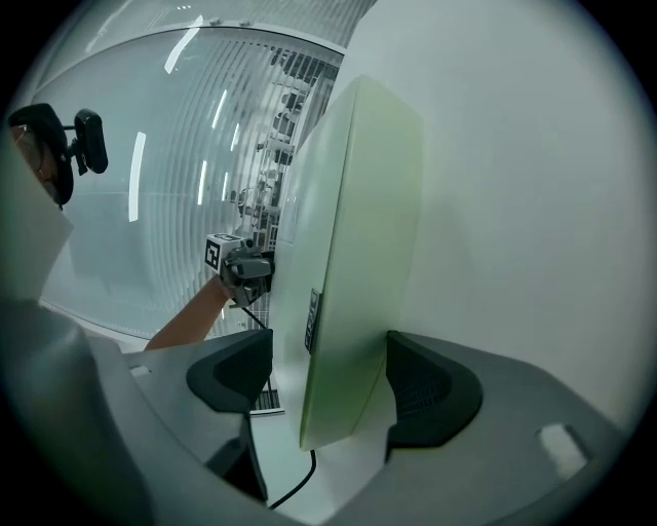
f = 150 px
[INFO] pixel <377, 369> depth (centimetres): 8.4
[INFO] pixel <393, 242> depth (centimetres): 8.2
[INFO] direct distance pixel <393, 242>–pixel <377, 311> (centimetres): 4.0
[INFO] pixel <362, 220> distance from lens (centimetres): 7.6
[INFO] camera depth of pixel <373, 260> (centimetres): 7.9
